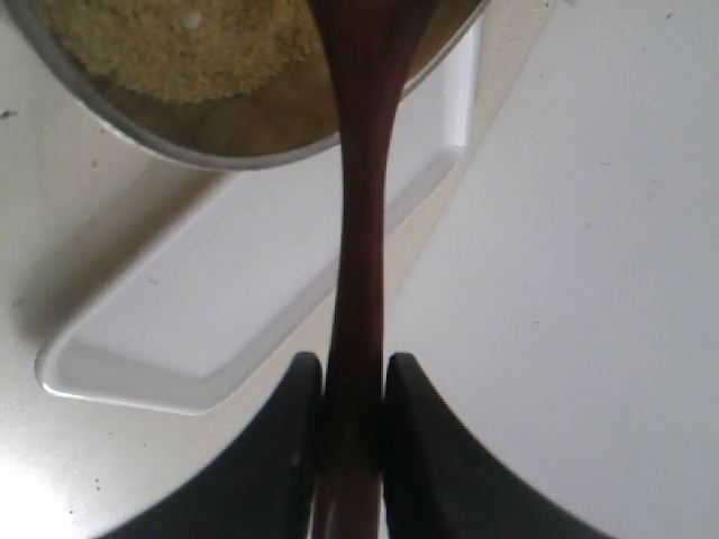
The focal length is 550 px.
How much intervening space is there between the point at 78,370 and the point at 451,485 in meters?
0.21

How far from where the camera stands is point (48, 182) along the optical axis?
168 millimetres

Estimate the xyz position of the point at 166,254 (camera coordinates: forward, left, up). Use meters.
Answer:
(0.231, 0.079, -0.004)

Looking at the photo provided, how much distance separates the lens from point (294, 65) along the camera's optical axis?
13.6 cm

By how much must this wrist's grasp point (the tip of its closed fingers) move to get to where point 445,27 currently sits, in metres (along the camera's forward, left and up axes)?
(0.020, -0.023, 0.087)

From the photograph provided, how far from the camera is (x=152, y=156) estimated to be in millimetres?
192

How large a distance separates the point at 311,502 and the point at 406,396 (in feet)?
0.07

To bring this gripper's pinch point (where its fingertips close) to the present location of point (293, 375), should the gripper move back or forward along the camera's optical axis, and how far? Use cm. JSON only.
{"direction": "back", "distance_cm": 1.7}

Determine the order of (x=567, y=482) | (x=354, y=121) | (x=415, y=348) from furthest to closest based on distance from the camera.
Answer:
1. (x=415, y=348)
2. (x=567, y=482)
3. (x=354, y=121)

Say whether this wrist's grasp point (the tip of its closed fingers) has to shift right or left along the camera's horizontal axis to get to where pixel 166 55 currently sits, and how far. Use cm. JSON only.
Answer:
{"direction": "left", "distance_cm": 3.5}

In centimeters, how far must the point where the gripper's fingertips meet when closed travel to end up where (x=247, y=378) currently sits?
27.7

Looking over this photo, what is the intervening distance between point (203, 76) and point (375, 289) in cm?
5.7

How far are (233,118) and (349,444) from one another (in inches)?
2.83

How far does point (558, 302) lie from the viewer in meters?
0.45

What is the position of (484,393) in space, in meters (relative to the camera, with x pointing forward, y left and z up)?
(0.543, -0.125, -0.144)

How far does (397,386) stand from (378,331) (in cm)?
1.1

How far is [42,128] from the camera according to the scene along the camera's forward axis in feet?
0.51

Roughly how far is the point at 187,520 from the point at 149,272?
0.603ft

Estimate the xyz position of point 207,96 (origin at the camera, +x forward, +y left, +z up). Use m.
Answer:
(0.119, 0.032, 0.032)

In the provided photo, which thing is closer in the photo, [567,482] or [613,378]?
[613,378]

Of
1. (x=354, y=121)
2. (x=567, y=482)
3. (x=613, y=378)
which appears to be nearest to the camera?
(x=354, y=121)

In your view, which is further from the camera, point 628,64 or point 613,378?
point 613,378

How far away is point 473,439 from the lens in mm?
84

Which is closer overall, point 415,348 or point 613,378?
point 613,378

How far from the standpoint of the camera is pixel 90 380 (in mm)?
242

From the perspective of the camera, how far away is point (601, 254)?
1.361 feet

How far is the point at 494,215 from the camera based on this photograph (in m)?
0.47
